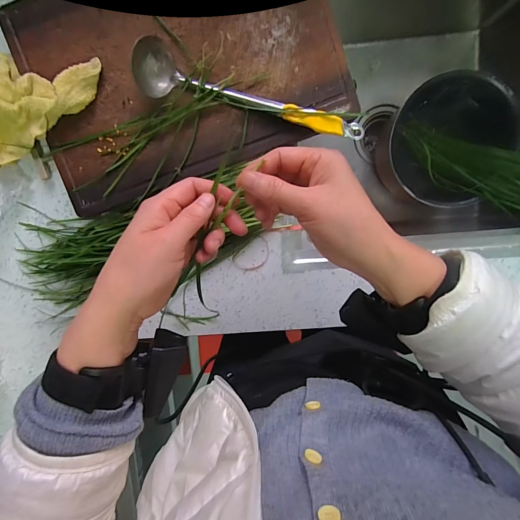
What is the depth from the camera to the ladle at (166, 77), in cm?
39.7
